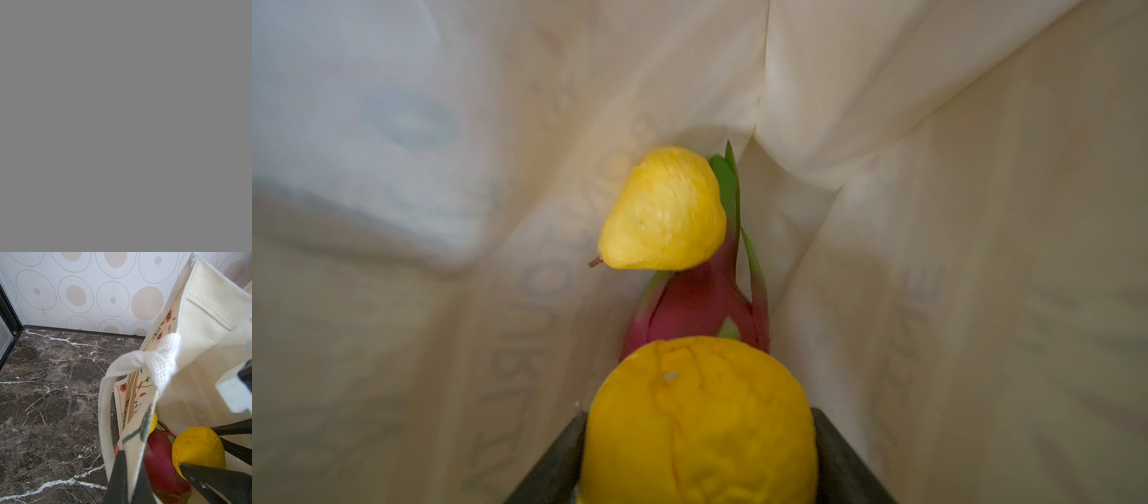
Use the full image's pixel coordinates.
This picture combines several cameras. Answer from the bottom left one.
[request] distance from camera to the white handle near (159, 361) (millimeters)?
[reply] 76 millimeters
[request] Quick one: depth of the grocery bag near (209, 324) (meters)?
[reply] 0.138 meters
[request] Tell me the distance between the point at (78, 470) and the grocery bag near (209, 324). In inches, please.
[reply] 12.4 inches
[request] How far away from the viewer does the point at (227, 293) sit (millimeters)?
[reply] 114 millimeters
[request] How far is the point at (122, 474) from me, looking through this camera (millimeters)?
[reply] 69 millimeters
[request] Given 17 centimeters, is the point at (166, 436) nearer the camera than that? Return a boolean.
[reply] False
